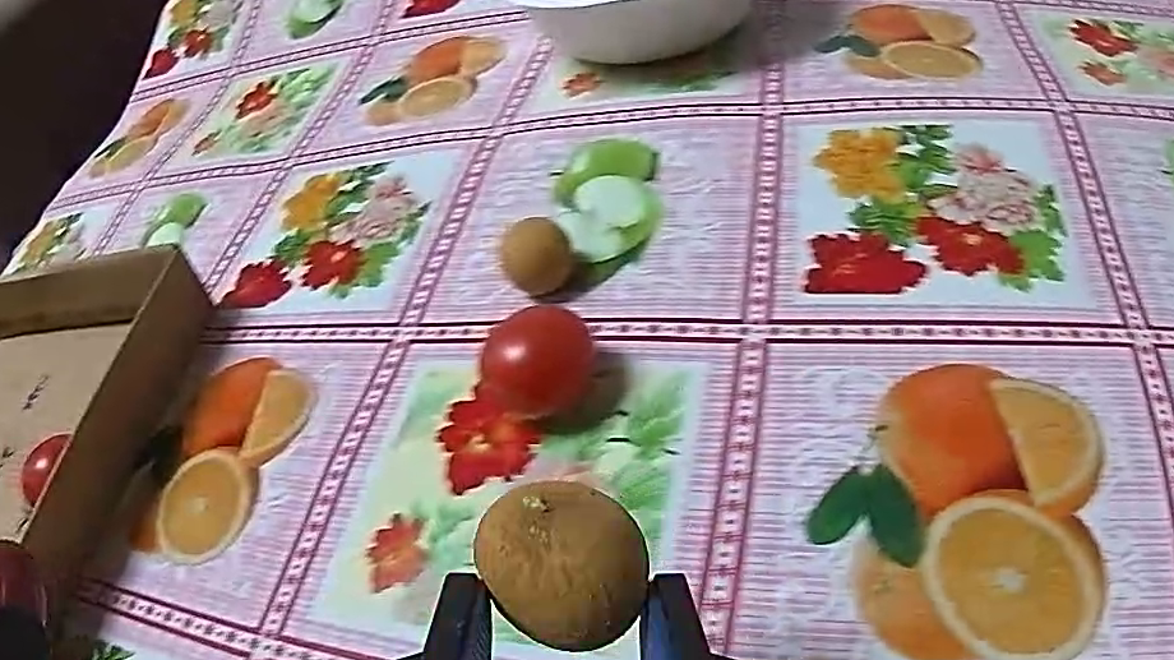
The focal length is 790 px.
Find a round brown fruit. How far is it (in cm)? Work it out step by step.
Position in the image: (563, 563)
Edges: (499, 498), (628, 627)
Apparent size = sqrt((628 - 499)^2 + (627 - 498)^2) = 182 px
Real size ≈ 2.8 cm
Depth = focal length * real size / apparent size = 790 * 2.8 / 182 = 12.2 cm
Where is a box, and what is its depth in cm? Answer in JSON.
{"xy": [88, 350], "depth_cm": 32.9}
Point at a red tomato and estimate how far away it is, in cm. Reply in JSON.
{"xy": [38, 465], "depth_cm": 24.4}
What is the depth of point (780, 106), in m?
0.302
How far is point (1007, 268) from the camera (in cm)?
22.1
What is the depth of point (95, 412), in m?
0.246
